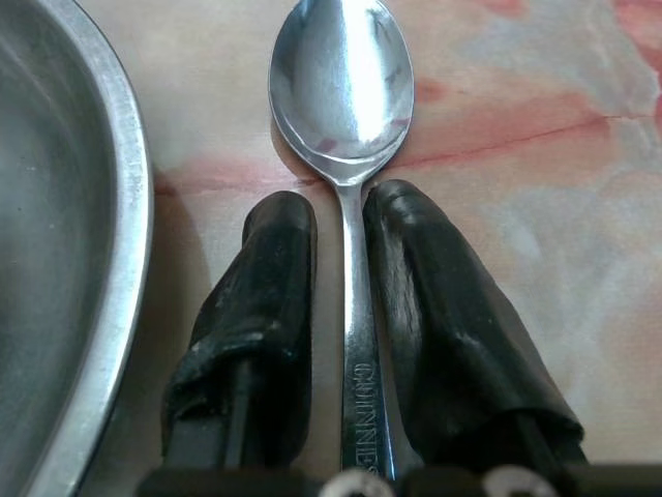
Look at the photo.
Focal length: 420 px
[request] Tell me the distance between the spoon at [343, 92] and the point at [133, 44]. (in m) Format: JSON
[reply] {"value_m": 0.067}
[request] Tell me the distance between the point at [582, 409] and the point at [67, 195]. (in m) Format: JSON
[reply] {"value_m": 0.120}
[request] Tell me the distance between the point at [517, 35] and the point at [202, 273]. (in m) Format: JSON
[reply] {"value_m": 0.132}
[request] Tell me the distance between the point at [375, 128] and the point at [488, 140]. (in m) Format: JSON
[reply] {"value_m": 0.035}
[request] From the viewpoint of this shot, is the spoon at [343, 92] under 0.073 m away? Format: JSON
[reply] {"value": false}
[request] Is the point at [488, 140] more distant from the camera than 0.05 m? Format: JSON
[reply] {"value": true}
